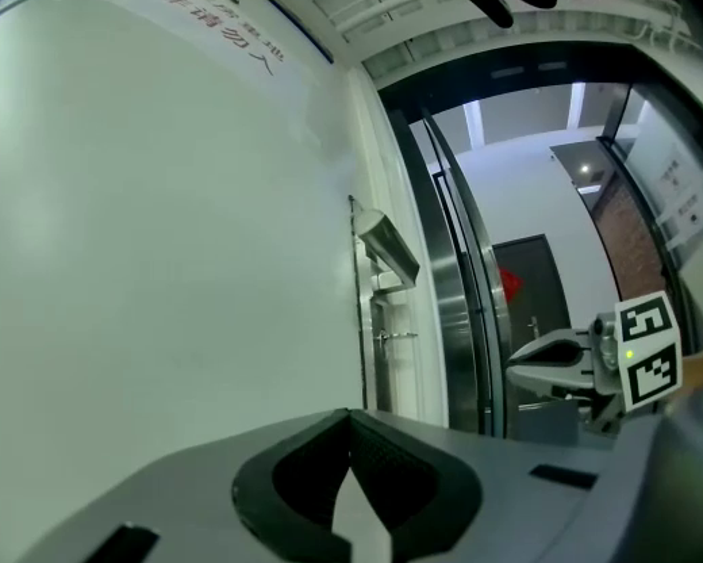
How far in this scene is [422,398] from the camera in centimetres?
25.5

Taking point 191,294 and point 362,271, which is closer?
point 191,294

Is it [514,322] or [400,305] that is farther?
[514,322]

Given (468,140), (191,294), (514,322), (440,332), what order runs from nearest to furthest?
(191,294), (440,332), (514,322), (468,140)

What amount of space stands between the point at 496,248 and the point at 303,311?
3514 millimetres

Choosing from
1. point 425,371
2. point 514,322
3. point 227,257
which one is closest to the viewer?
point 227,257

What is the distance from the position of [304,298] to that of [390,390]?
0.534 ft

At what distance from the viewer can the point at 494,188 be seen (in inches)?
118.23

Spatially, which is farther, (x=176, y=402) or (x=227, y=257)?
(x=227, y=257)

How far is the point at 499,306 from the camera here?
1.622ft

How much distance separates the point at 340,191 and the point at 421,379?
0.939ft

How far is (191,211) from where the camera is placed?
96 mm

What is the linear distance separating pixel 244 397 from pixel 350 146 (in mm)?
417

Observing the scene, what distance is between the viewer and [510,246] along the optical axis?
8.801 feet

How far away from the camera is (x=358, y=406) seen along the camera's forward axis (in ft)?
0.598

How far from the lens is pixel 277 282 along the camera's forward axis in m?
0.141

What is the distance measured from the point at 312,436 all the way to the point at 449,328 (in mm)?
521

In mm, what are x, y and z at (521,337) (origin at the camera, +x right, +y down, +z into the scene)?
(2360, 718, 2296)

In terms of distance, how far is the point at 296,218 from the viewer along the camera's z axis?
17.6cm

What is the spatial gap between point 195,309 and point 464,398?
582 millimetres

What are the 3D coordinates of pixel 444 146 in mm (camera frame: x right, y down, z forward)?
(375, -556, 731)

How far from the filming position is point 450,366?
47.2cm

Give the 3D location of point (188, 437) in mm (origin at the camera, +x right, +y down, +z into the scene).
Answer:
(-76, 71, 62)
